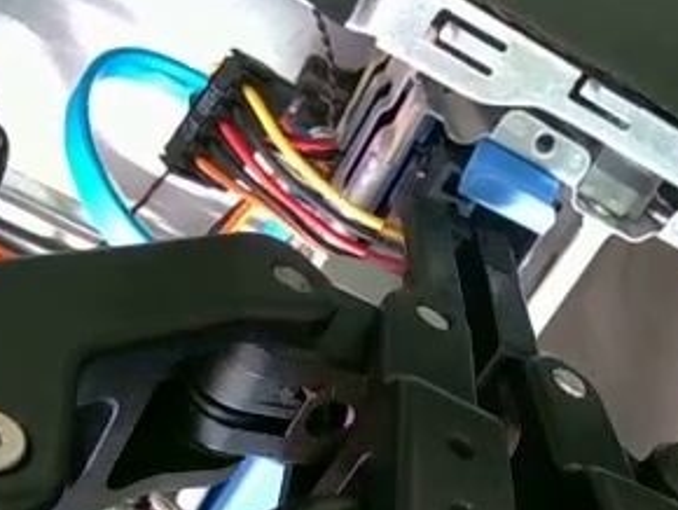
The spot at (x=239, y=66) or the spot at (x=99, y=12): which one is nearer the camera? Reply in plain English. The spot at (x=239, y=66), I think.
In terms of depth, which comes first from the camera: the spot at (x=433, y=366) or the spot at (x=223, y=113)? Reply in plain English. It looks like the spot at (x=433, y=366) is nearer.
Quick one: the spot at (x=157, y=71) or the spot at (x=104, y=452), which is farther out from the camera? Reply in plain English. My answer is the spot at (x=157, y=71).
How far from the camera would you say the spot at (x=620, y=1) is? Give it in inches. Reply in plain English. 5.2 in or so.
